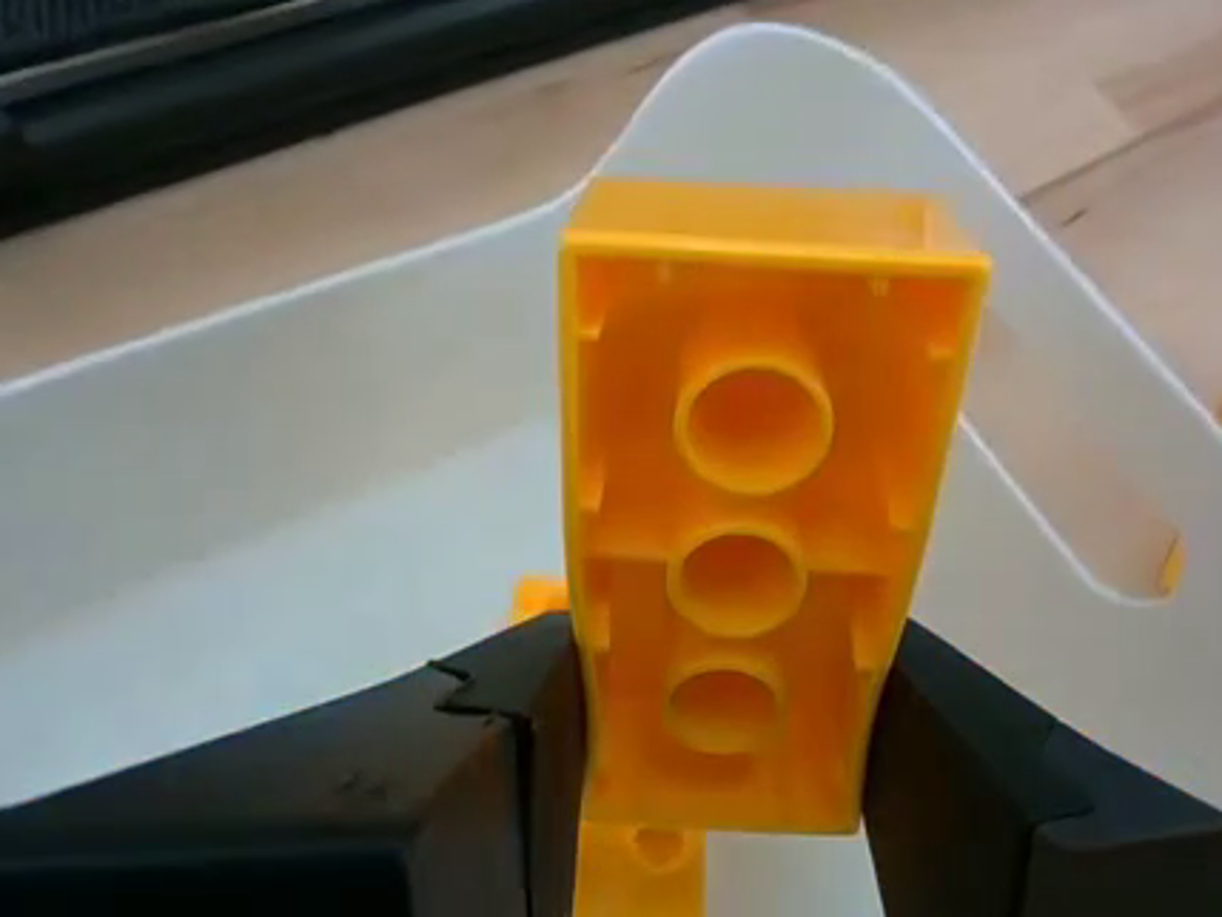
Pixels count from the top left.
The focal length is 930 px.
For the white bin and the yellow-orange rectangular studded plastic brick at pixel (770, 308), which is farther from the camera? Return JSON.
Answer:
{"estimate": "white bin"}
Is the breadth of the yellow-orange rectangular studded plastic brick at pixel (770, 308) smaller than 10 mm? Return JSON.
Answer:
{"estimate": false}
Looking at this picture, how long is the yellow-orange rectangular studded plastic brick at pixel (770, 308), in millimeters? A rough figure will do. Return JSON.
Answer:
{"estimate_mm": 64}
